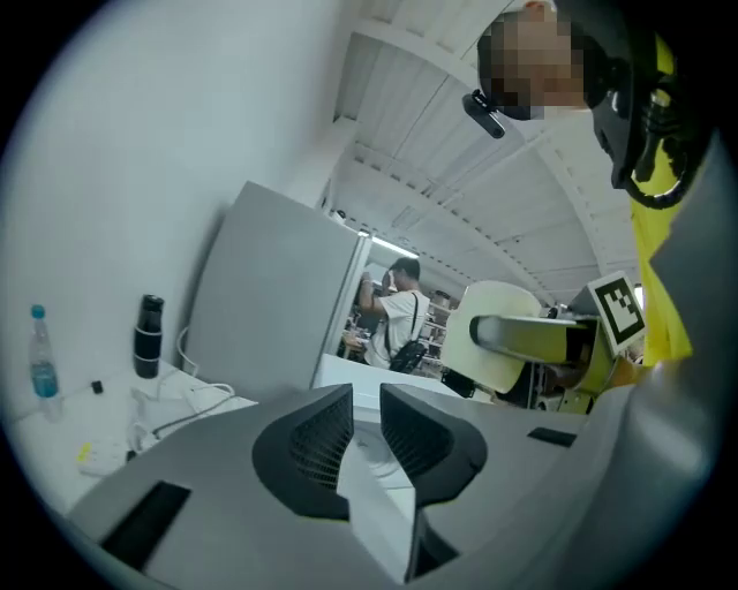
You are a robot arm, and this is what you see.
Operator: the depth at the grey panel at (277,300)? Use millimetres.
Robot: 565 millimetres
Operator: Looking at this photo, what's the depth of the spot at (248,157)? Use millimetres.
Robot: 542 millimetres
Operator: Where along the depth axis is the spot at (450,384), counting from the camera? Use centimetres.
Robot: 254.8 centimetres
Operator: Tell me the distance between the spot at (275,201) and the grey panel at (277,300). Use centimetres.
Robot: 35.8 centimetres
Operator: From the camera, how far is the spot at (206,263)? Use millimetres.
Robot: 450 millimetres
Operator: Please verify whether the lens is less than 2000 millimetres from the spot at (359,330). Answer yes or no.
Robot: no
